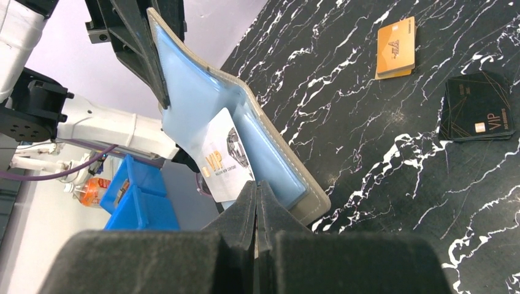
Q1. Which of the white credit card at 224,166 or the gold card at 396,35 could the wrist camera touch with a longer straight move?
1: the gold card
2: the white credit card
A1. 1

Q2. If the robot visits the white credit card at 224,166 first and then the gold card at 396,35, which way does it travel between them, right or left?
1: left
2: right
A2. 2

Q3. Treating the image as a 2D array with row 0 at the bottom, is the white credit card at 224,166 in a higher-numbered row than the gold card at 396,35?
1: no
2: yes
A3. 1

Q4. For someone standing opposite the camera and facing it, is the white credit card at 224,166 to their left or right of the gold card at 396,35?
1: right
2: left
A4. 1

